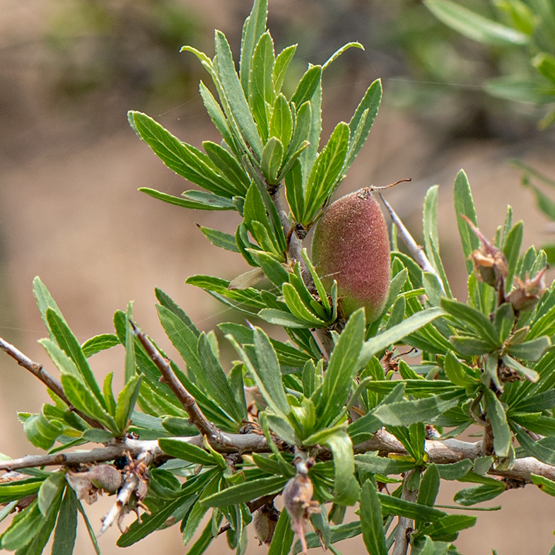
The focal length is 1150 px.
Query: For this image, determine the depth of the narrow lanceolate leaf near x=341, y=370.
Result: ~15.3 cm
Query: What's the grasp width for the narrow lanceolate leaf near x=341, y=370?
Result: ~0.4 cm
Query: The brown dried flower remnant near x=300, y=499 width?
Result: ~0.4 cm
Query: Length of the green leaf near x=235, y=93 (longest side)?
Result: ~1.9 cm
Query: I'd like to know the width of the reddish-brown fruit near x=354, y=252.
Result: ~1.1 cm
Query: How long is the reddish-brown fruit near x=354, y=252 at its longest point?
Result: ~1.8 cm
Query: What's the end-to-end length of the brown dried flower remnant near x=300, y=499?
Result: ~1.2 cm
